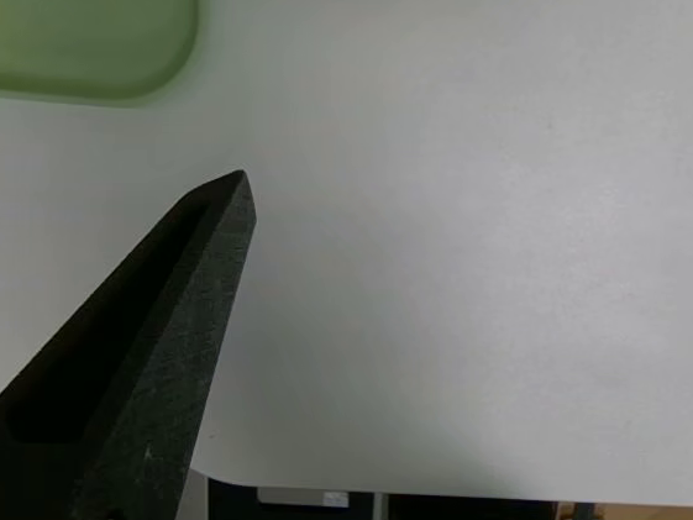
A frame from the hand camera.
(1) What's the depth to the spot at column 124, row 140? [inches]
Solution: 12.8in
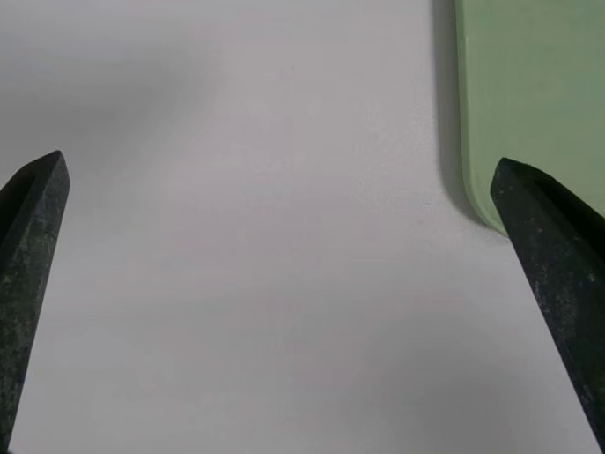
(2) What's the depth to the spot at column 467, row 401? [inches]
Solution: 11.3in
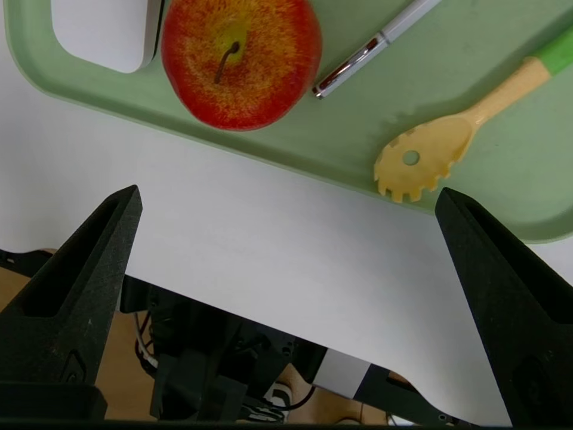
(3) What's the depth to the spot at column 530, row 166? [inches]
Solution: 9.2in
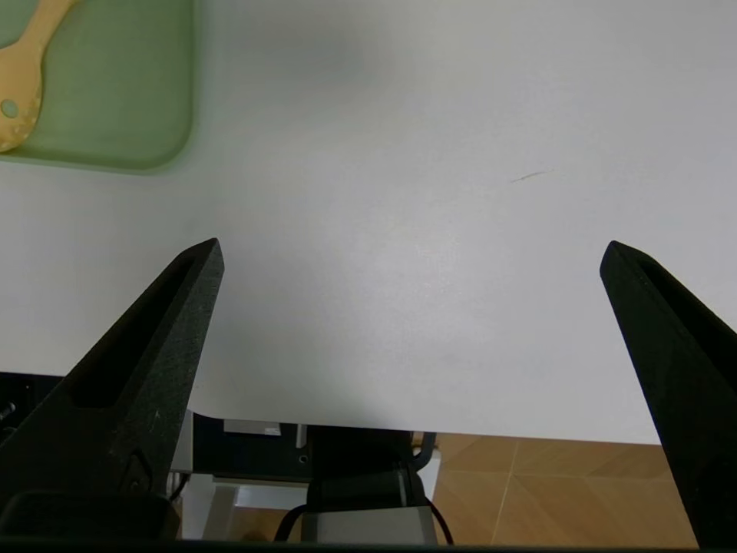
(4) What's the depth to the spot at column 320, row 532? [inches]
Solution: 12.3in
